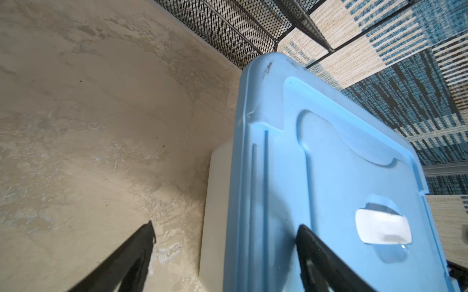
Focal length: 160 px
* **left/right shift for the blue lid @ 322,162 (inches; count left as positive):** -3
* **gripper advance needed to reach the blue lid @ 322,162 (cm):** 4
